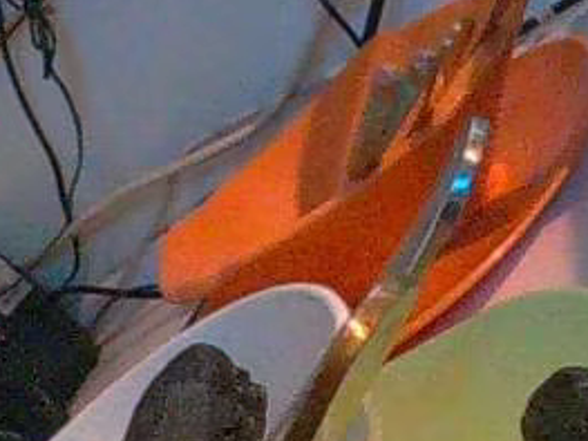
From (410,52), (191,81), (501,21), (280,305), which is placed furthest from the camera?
(191,81)

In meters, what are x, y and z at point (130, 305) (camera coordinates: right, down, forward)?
(-0.116, 0.061, 0.636)

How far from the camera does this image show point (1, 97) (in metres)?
0.600

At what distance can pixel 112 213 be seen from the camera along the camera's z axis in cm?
62.2

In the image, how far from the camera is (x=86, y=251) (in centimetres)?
64.1

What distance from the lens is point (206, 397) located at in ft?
0.294

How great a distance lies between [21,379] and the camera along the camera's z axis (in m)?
0.575

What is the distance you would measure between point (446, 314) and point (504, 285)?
22 mm

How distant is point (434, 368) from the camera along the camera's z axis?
0.835 feet

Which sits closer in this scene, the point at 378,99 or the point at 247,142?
the point at 378,99

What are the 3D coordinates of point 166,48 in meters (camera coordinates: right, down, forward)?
(-0.077, -0.101, 0.557)

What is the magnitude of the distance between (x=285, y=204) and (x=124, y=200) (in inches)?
8.26

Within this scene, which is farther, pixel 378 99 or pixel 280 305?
pixel 378 99

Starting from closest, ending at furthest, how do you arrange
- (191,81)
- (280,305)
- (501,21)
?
(280,305) → (501,21) → (191,81)

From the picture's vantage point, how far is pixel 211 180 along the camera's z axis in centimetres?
58.9

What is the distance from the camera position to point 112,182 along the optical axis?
0.617 m

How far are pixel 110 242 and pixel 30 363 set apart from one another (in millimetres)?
102

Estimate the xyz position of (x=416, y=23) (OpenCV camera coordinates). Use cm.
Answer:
(5.7, -9.0, 42.7)

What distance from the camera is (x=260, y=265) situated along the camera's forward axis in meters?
0.310

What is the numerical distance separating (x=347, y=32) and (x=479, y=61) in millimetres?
214

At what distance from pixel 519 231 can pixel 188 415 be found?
242 mm

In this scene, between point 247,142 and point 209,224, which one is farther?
point 247,142

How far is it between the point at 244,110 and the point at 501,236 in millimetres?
277
